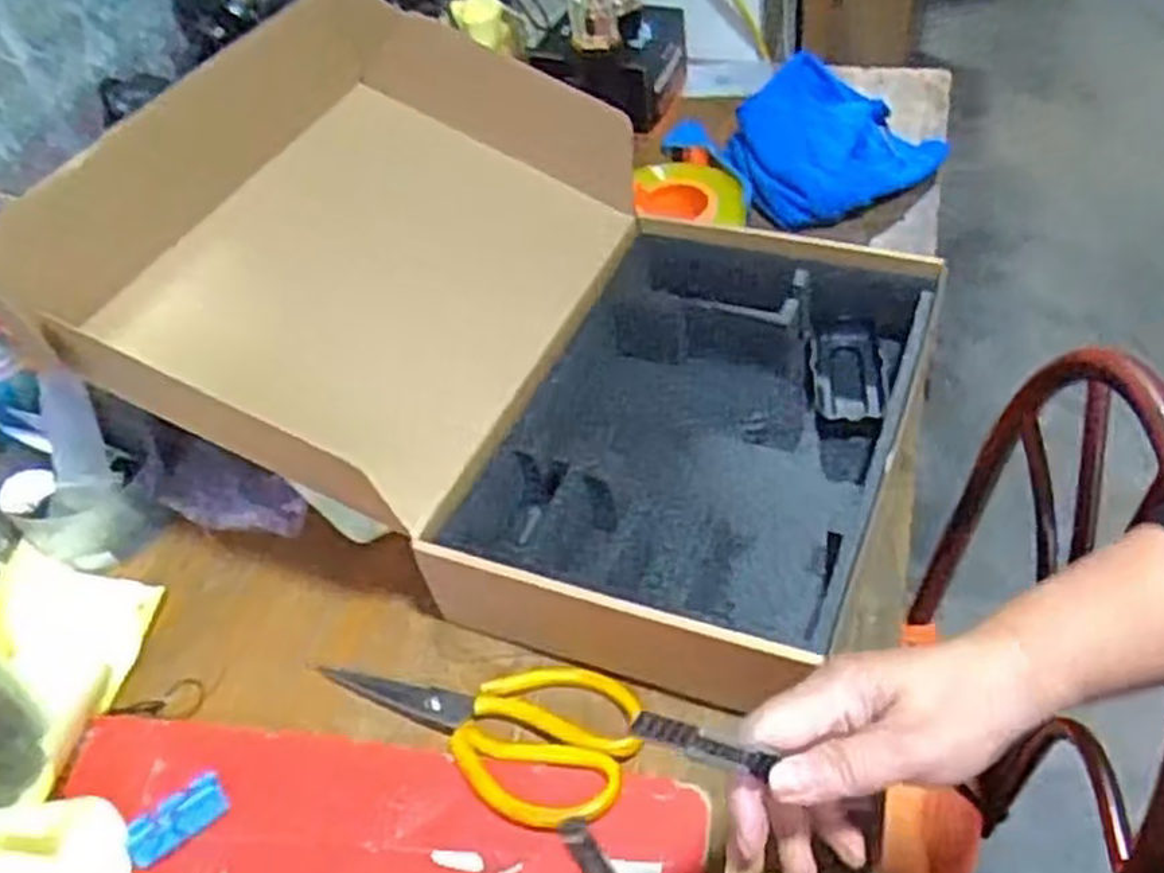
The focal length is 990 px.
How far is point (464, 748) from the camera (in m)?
0.585
